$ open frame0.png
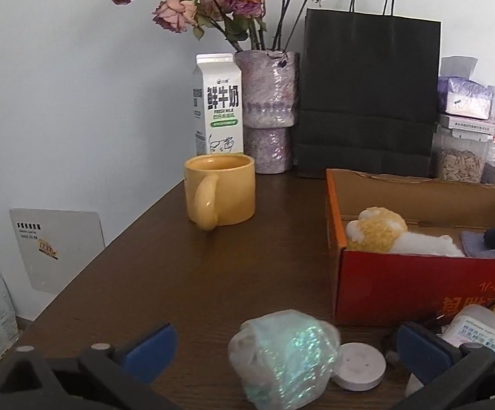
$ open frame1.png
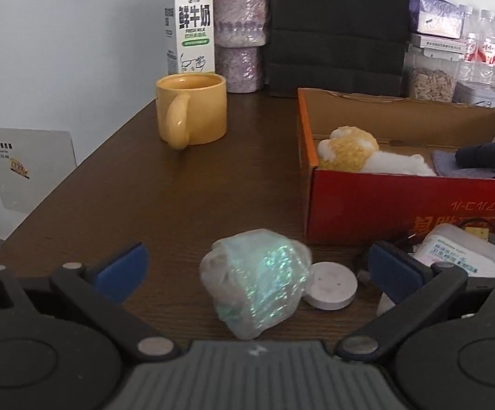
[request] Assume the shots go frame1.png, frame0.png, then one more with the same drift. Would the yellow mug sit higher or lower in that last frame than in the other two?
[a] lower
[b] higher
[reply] [a]
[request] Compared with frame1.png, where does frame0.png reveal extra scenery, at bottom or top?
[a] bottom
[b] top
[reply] [b]
